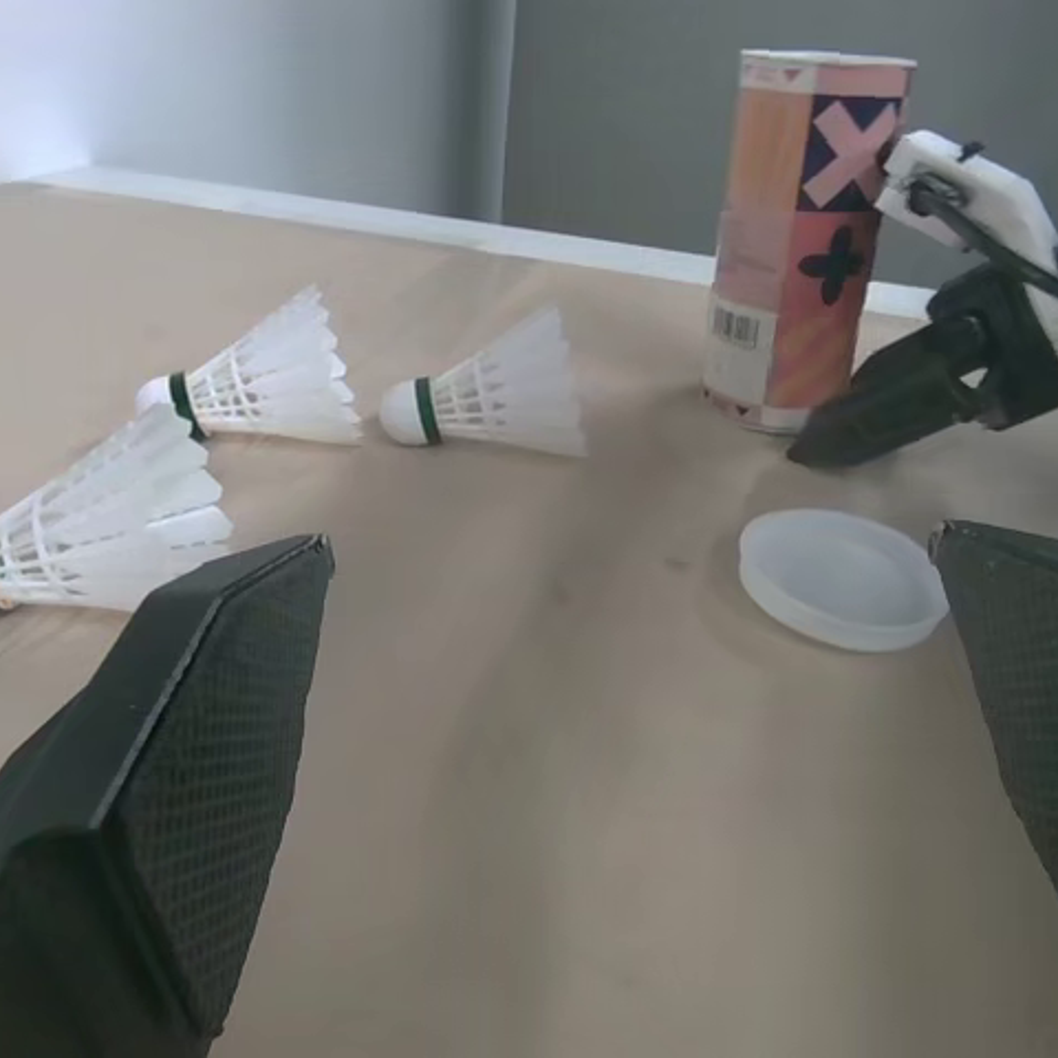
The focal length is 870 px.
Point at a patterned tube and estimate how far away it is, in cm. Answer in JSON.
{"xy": [807, 232], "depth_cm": 35.0}
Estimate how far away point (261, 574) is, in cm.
7.9
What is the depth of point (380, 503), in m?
0.322
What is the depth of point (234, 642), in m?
0.071
